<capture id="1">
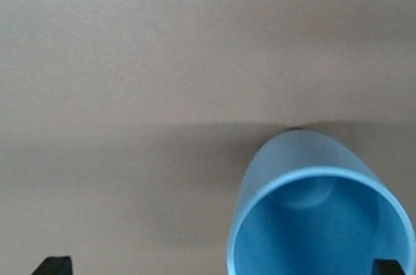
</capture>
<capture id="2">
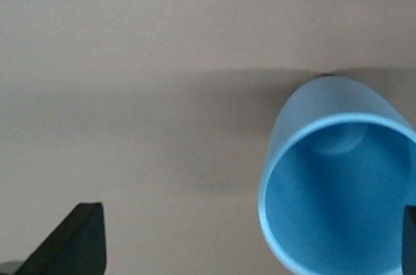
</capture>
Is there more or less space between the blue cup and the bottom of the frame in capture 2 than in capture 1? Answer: more
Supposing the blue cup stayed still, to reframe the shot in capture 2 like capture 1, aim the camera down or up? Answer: up
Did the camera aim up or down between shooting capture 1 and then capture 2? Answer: down
